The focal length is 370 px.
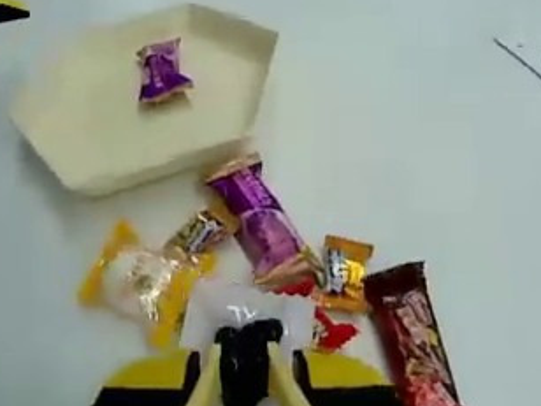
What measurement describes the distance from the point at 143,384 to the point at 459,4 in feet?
1.724

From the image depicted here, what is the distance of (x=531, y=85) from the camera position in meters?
0.298

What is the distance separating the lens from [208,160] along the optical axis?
22.7 centimetres

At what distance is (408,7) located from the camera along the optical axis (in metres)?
0.377

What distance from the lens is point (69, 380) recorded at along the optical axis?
0.526 ft

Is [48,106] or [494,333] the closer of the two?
[494,333]

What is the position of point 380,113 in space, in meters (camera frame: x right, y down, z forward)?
(0.084, -0.067, 0.268)

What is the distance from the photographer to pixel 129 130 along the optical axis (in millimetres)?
256

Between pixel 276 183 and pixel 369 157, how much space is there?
0.219 ft

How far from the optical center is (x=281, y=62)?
30.7 centimetres

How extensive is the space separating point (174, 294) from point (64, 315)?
0.250ft

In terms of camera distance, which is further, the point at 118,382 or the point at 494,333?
the point at 494,333

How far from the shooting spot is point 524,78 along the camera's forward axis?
30.4cm

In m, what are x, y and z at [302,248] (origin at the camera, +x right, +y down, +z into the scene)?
(0.017, 0.024, 0.192)

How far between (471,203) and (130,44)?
12.70 inches

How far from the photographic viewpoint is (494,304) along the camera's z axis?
0.592 ft

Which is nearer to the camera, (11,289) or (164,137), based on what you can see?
(11,289)

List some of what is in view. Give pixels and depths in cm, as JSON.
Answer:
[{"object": "yellow packet", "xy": [134, 280], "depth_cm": 17.1}, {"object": "purple packet", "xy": [259, 218], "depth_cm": 19.7}, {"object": "smooth white table", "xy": [483, 187], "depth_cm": 22.7}, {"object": "dark red bar", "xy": [411, 345], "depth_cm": 15.9}, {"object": "white packet", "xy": [252, 313], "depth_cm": 14.7}]
